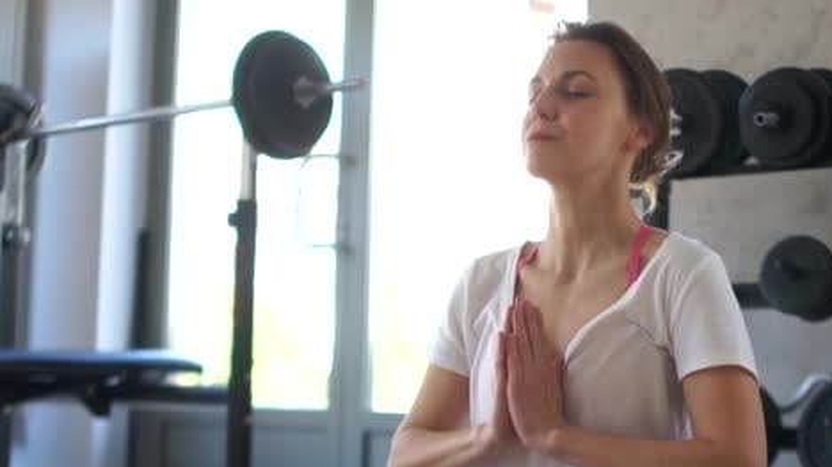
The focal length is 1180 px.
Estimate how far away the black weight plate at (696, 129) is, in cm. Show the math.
Edges: (684, 68), (691, 175)
True span: about 29.6 cm
Apparent span = sqrt((691 - 684)^2 + (175 - 68)^2) = 107 px
Depth = focal length * true span / apparent span = 1180 * 29.6 / 107 = 326.4 cm
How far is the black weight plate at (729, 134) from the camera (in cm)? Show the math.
Edges: (724, 70), (729, 171)
True span: about 27.8 cm
Apparent span = sqrt((729 - 724)^2 + (171 - 70)^2) = 101 px
Depth = focal length * true span / apparent span = 1180 * 27.8 / 101 = 324.8 cm
